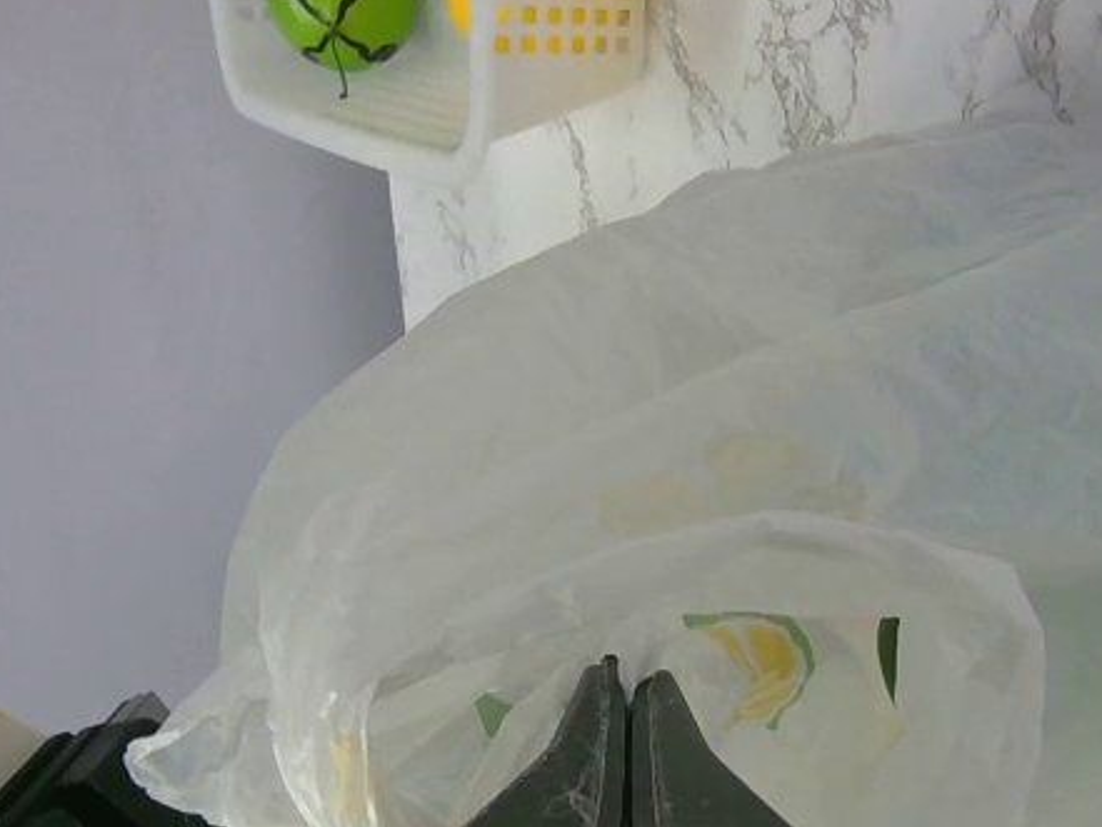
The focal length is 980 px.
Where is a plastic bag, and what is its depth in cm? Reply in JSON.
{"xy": [481, 525], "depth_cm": 16.2}
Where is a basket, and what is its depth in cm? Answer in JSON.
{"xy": [558, 13], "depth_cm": 37.8}
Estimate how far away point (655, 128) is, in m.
0.445
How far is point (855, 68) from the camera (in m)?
0.347
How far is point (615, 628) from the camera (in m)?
0.145
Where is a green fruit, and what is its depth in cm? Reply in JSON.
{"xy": [346, 6], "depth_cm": 52.9}
